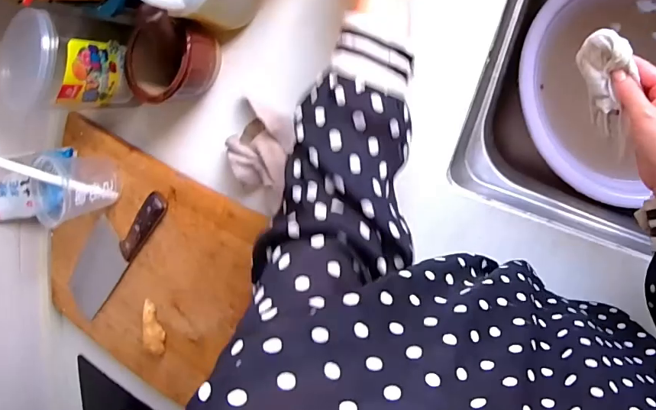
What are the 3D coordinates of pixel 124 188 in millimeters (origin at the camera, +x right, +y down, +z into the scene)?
(-291, -18, 620)

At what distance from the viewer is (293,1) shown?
1.730ft

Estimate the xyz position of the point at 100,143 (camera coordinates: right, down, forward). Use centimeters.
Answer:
(-33.6, -8.1, 61.9)

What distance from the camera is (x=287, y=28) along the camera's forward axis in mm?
529

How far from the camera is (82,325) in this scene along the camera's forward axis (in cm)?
72.6

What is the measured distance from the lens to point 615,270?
447 mm

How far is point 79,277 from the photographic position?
688 mm

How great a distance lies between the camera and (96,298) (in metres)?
0.680

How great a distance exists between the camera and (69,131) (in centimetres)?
64.8

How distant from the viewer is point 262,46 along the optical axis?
0.538 metres

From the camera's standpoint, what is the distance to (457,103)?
47.3 centimetres
